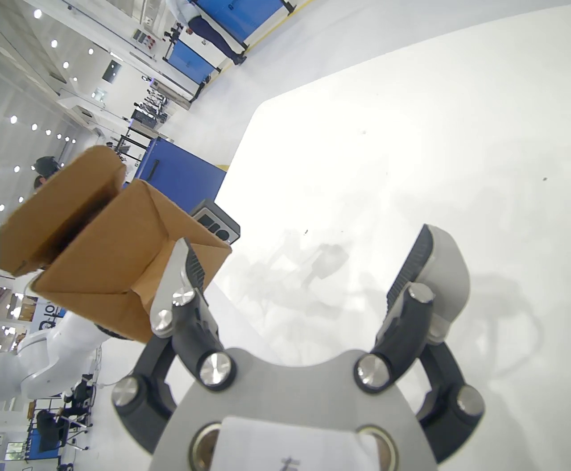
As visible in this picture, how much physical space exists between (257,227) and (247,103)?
9.362 ft

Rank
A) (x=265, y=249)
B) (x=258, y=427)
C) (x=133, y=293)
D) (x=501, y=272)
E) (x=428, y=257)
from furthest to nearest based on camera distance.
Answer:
1. (x=265, y=249)
2. (x=501, y=272)
3. (x=133, y=293)
4. (x=428, y=257)
5. (x=258, y=427)

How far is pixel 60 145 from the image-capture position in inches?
175.20

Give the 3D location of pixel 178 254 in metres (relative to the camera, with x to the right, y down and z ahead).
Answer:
(-0.053, 0.014, 0.101)

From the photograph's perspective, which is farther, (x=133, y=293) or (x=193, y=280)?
(x=133, y=293)

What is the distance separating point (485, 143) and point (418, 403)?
29.6 cm

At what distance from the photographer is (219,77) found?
452.1 cm

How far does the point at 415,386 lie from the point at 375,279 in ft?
0.388

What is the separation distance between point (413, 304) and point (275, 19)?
4500mm

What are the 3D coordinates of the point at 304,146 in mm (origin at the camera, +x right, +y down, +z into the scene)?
(32, -181, 492)

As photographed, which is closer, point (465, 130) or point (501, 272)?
point (501, 272)

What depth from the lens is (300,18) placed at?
2641 millimetres

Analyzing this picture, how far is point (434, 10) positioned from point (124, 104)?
613.3 cm

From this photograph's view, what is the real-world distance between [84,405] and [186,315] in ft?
18.212

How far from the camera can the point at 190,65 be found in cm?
438.2

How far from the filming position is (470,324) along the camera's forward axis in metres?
0.203

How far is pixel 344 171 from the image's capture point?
0.383m

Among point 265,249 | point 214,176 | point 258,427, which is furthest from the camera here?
point 214,176

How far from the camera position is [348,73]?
18.73 inches

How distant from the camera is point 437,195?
0.868 feet

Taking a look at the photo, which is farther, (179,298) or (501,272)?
(501,272)

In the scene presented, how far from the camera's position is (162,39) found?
4.135 meters

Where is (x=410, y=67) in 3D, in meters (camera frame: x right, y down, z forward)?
(0.206, -0.273, 0.361)
